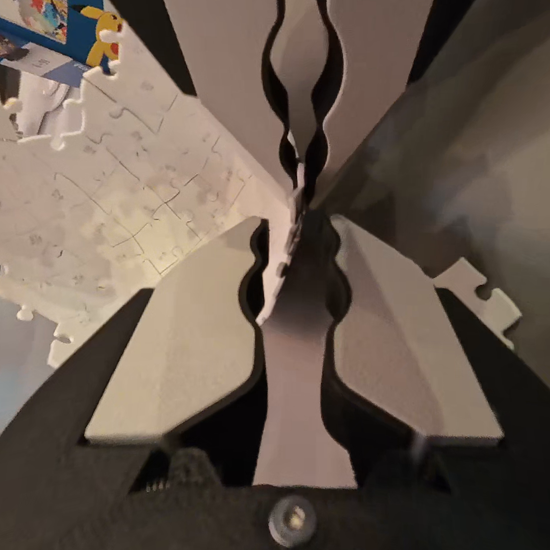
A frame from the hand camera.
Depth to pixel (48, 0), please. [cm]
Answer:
20.4 cm
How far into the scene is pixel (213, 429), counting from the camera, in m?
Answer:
0.069 m
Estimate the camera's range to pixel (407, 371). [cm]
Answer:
7.3 cm
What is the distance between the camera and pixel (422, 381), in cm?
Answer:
7.1 cm
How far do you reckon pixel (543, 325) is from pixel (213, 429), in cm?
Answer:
11.2 cm
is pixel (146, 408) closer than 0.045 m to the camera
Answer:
nope
